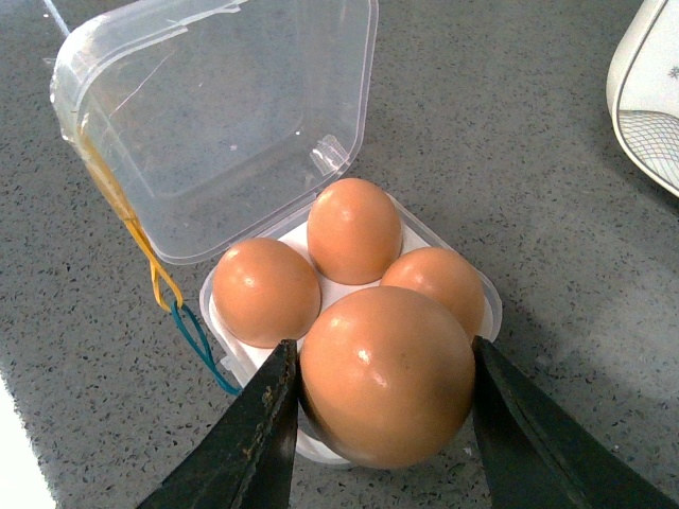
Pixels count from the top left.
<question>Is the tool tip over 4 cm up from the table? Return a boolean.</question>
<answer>True.</answer>
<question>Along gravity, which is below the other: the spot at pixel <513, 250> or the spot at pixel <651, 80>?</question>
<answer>The spot at pixel <513, 250>.</answer>
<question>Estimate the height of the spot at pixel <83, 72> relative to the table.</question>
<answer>13.3 cm.</answer>
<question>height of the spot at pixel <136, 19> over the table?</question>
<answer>13.8 cm.</answer>
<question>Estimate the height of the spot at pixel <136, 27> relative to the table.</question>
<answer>13.7 cm.</answer>
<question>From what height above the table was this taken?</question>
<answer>18.9 cm.</answer>
